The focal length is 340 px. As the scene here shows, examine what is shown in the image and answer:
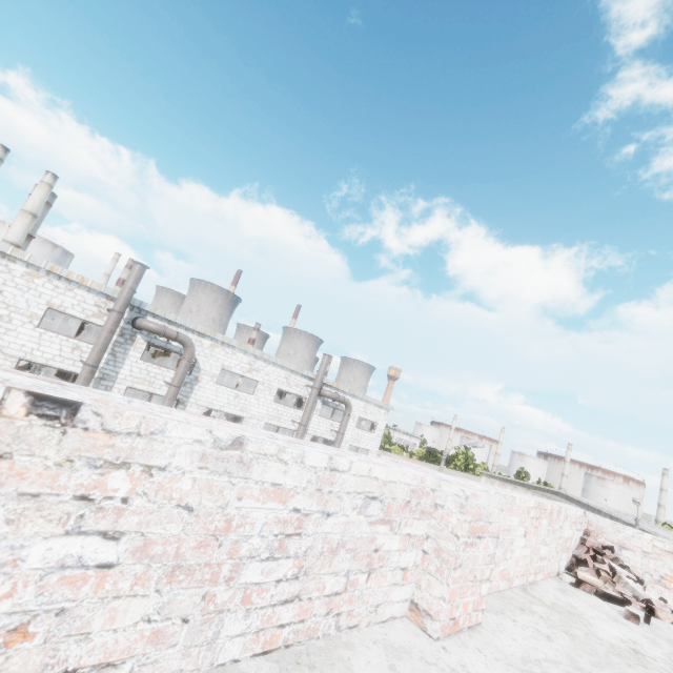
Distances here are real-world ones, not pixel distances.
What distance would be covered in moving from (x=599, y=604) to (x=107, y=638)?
470cm

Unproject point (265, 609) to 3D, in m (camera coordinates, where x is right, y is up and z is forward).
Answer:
(-0.28, -1.08, 1.34)

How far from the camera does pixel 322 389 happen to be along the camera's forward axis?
2622 centimetres

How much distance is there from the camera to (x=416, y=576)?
2.04 m

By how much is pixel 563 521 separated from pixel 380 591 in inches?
138

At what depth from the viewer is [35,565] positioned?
867 mm

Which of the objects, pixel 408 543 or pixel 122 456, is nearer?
pixel 122 456

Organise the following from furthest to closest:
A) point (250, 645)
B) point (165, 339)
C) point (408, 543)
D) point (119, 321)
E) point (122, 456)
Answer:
point (165, 339) > point (119, 321) > point (408, 543) > point (250, 645) > point (122, 456)

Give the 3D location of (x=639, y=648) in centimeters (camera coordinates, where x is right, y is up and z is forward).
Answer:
(246, -253, 273)

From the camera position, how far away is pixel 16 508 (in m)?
0.84

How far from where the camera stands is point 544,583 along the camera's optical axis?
361 centimetres

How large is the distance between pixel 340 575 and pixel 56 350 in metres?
19.5

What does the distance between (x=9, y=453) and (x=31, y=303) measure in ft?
64.0

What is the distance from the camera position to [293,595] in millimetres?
1429

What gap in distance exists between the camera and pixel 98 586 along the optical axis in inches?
37.8

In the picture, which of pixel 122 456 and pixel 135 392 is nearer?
pixel 122 456

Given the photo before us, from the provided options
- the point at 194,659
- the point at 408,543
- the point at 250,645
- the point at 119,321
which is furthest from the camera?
the point at 119,321

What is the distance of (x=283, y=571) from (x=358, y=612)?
631mm

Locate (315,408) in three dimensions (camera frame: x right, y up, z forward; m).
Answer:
(-1.62, -5.68, 26.52)

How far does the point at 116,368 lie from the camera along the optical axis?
57.6ft

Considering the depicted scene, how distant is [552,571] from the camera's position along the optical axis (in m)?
3.92

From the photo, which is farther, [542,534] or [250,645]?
[542,534]

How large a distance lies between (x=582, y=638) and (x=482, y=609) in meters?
1.05
